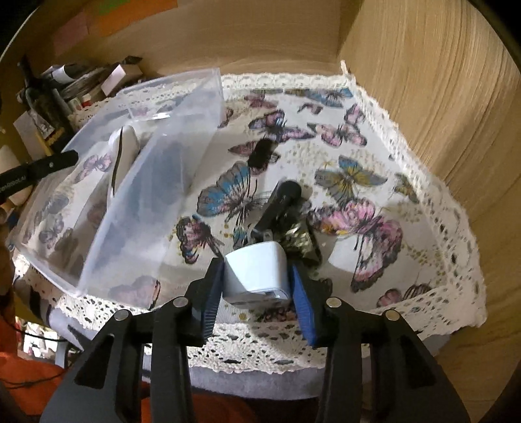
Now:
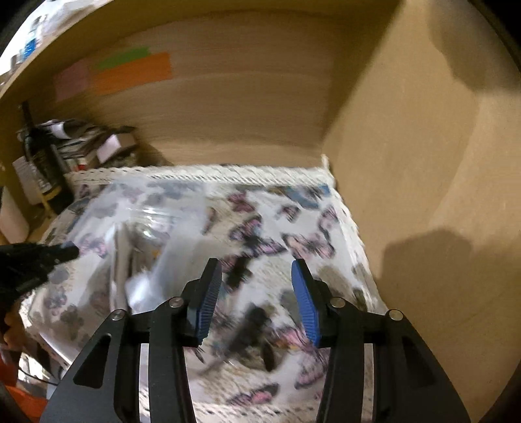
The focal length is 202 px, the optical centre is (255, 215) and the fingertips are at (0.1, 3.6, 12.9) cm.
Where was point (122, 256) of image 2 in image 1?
[127, 153]
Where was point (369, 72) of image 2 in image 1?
out of view
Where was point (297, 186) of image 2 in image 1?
[316, 89]
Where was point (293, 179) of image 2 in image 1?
[311, 84]
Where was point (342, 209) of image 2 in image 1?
[369, 101]
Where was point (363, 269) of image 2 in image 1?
[402, 153]
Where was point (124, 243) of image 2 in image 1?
[129, 142]
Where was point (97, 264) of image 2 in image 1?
[99, 179]
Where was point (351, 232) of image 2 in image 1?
[381, 120]
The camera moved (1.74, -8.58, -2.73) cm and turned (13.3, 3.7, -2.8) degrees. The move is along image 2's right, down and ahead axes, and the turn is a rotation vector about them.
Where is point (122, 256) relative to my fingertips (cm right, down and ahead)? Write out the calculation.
In image 1: (127, 153)
Lens distortion: too large to triangulate
Estimated depth ~ 21.2 cm
Right of the camera ~ -16.8 cm
Down from the camera ~ 5.1 cm
Offset = (right, down, depth) - fingertips = (-16.8, 5.1, 21.2) - (0.1, 3.6, 12.9) = (-16.9, 1.5, 8.3) cm
Between the fingers? no
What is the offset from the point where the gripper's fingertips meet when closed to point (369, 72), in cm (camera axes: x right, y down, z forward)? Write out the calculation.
In image 1: out of view, so can't triangulate
Estimated depth ~ 17.8 cm
Right of the camera ~ 14.6 cm
Down from the camera ~ -18.4 cm
Offset = (right, down, depth) - fingertips = (14.6, -18.4, 17.8) - (0.1, 3.6, 12.9) = (14.5, -22.0, 4.9) cm
Between the fingers? no
